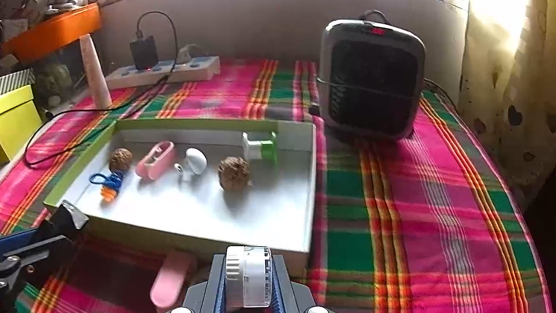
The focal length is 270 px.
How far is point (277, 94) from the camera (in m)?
0.383
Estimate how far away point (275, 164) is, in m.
0.261
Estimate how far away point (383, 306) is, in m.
0.154
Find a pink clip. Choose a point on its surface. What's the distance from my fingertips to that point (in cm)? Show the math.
Where the fingertips would meet: pixel (247, 269), depth ≈ 12.9 cm
Pink clip: pixel (159, 159), depth ≈ 25.8 cm
Ahead = object depth − fingertip depth = 25.8 − 12.9 = 12.9 cm
Right of the fingertips ≈ -8.8 cm
Down from the fingertips ≈ -7.4 cm
Distance = √(ahead² + right² + down²) = √(12.9² + (-8.8)² + (-7.4)²) = 17.3 cm
